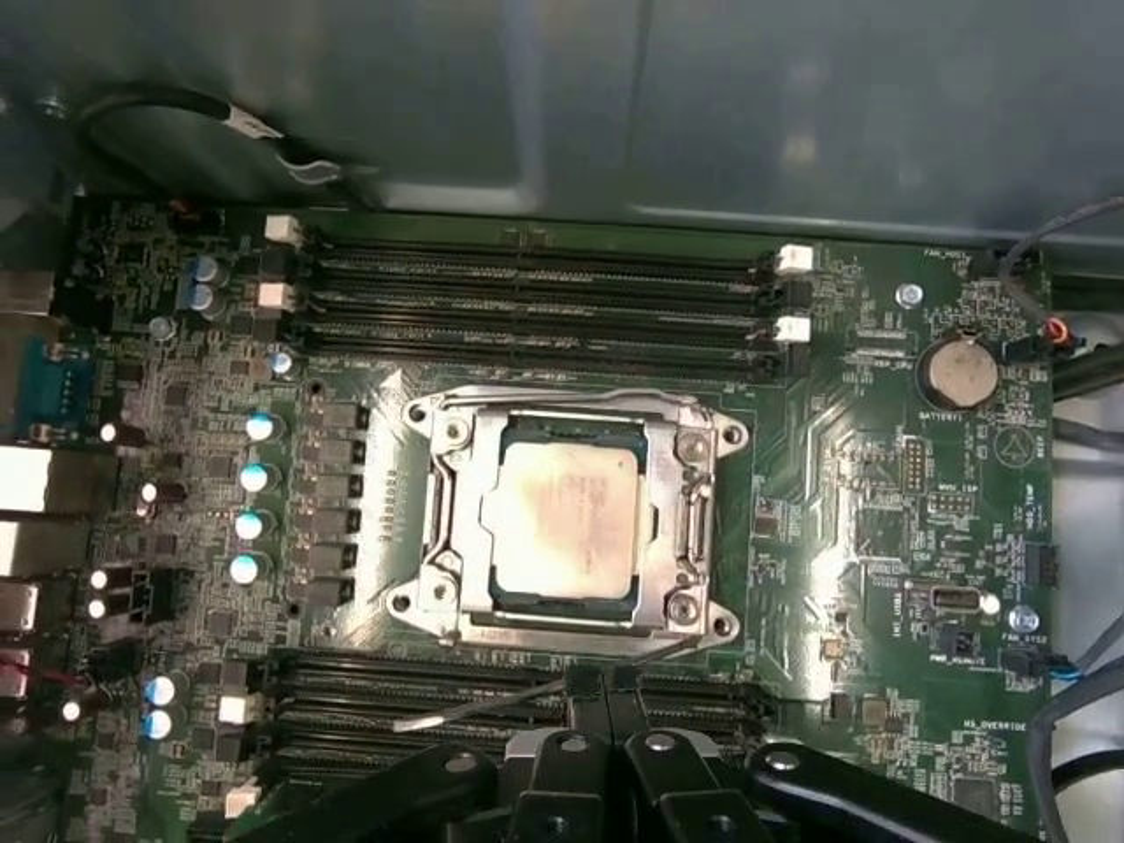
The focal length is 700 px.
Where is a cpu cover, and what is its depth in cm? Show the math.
Location: (691, 510)
Edges: (426, 511), (714, 527)
Apparent size = √((714 - 426)² + (527 - 511)²) = 288 px
Physical size ≈ 8.3 cm
Depth = focal length × physical size / apparent size = 700 × 8.3 / 288 = 20.2 cm
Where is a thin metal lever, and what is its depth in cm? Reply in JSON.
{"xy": [476, 706], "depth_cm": 19.9}
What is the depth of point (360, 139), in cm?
18.5
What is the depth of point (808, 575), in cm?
20.4
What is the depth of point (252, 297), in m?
0.214
